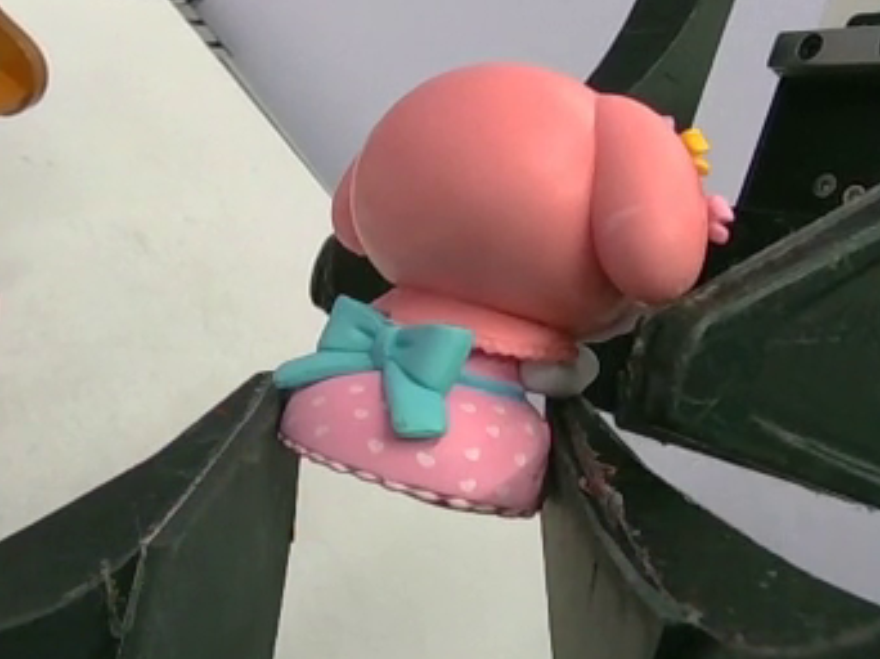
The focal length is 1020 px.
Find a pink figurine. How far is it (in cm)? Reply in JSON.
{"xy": [526, 207], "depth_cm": 12.0}
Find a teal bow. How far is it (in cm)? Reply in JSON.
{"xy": [418, 361], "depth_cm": 11.8}
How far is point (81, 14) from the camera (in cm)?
81.8
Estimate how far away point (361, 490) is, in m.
0.68
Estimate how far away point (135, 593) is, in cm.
7.5
